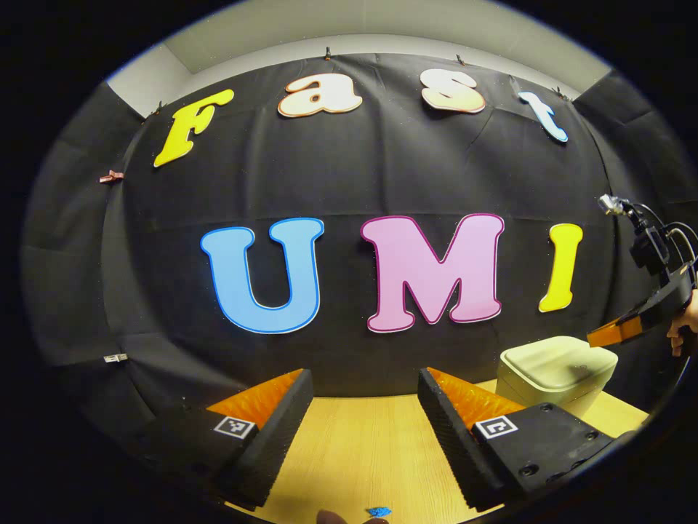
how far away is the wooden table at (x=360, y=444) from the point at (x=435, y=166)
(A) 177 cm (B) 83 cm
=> (B)
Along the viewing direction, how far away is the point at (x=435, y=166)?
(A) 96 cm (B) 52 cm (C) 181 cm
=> (B)
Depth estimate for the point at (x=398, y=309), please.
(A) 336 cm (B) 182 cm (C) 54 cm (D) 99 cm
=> (C)
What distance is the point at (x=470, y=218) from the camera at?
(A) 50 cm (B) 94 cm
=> (A)
